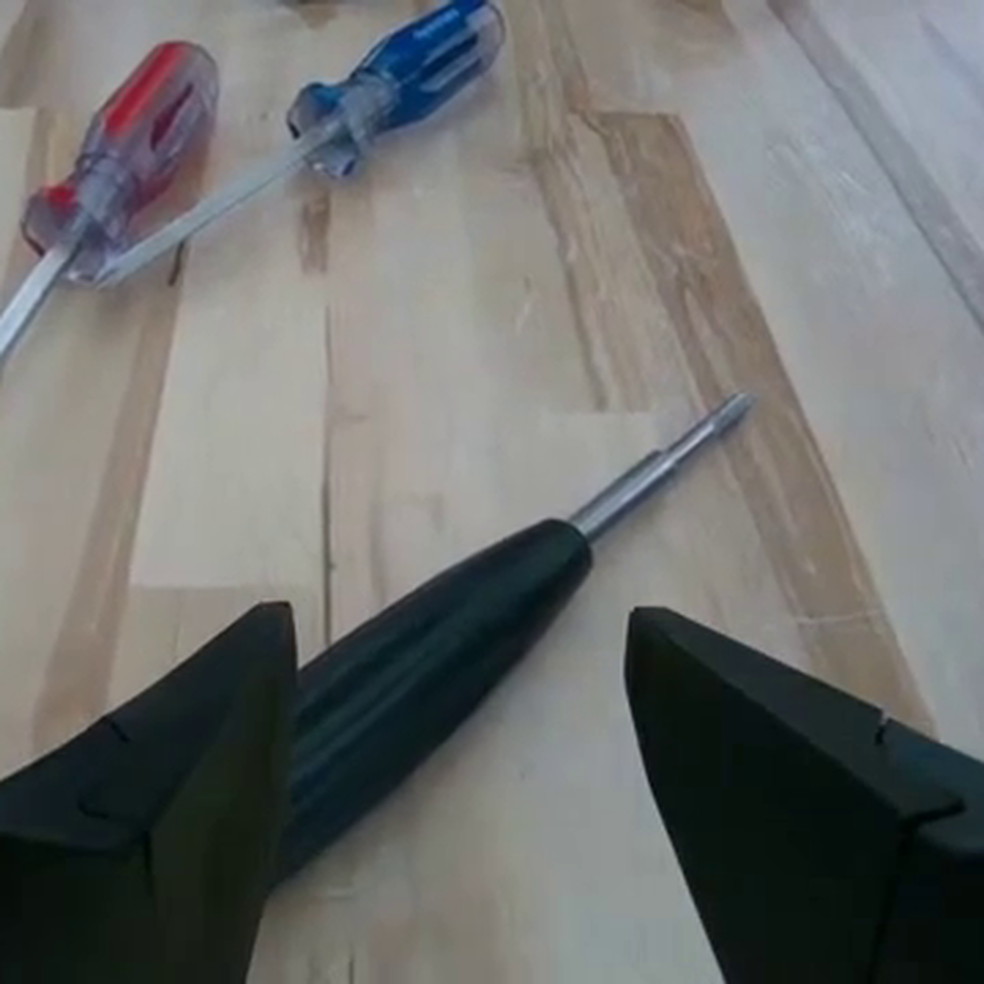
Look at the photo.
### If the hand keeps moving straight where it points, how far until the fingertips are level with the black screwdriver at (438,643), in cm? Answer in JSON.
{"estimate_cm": 5.6}

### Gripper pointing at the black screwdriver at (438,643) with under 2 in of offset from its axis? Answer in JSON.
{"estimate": true}

